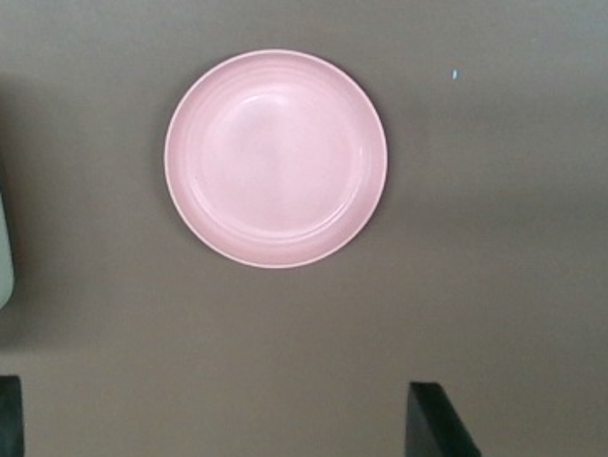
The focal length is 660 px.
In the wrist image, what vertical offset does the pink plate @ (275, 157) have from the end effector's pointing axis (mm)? 36 millimeters up
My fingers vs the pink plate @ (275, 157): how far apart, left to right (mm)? 27 millimeters to the right
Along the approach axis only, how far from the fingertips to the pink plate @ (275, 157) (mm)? 445 millimeters
